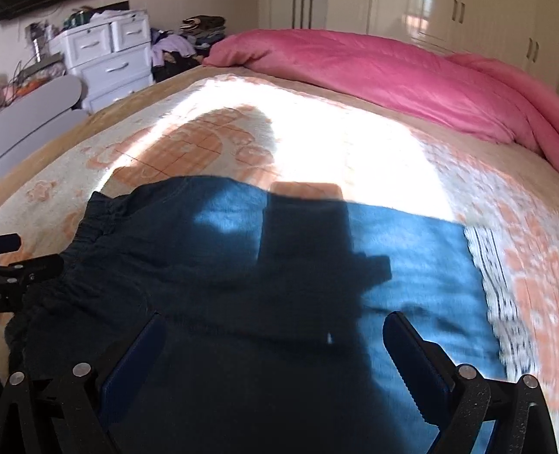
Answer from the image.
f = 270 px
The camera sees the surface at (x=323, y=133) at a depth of 17.5 in.
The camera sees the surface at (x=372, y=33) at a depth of 73.9 in.
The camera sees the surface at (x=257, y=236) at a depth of 9.8 in.
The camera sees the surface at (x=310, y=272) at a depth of 9.0 in.
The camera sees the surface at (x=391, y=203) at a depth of 12.5 in.
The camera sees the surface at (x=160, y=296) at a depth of 7.7 in.
